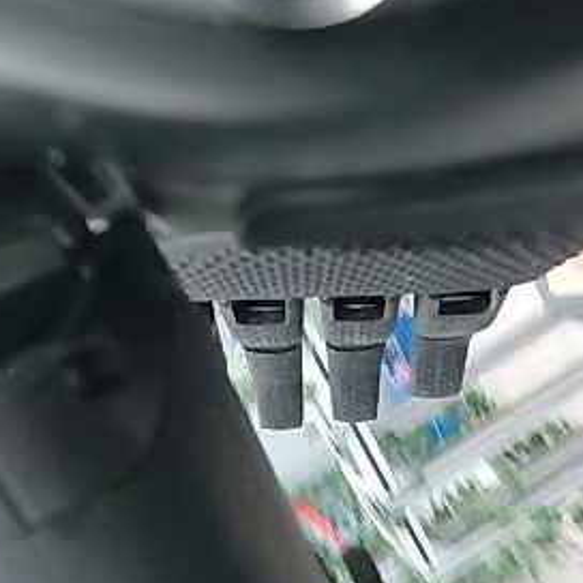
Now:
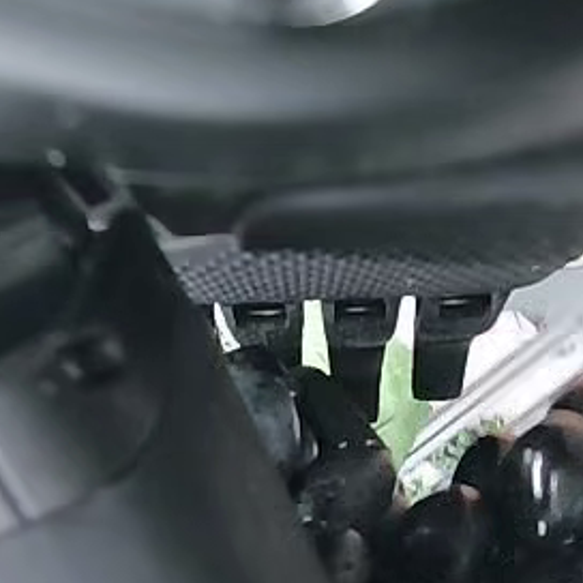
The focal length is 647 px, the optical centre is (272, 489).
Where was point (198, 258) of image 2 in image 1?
on the gripper
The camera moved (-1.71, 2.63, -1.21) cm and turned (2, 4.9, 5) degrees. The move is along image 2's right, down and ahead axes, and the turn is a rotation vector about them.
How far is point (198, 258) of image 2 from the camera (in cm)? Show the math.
Match in image 1: it moves with the camera, so can't triangulate
Depth: about 8.0 cm
